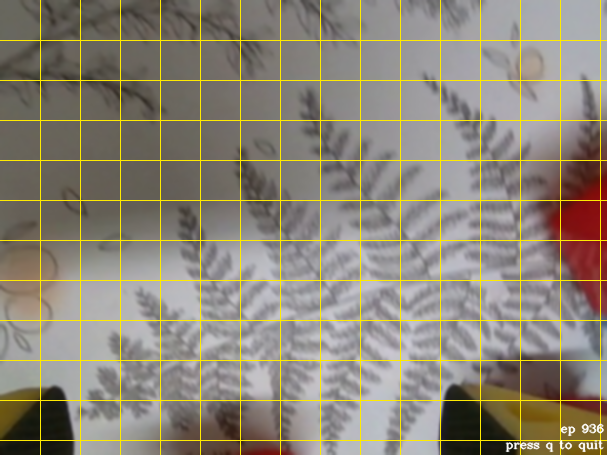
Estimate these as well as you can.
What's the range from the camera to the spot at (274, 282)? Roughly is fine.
141 mm
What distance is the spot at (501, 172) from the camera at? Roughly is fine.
152 mm
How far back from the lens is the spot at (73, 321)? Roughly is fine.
128 mm
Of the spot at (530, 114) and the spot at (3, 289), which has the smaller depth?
the spot at (3, 289)
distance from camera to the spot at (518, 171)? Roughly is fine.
153 mm
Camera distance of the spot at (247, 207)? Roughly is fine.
134 mm
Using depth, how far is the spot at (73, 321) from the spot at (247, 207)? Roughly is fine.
46 mm
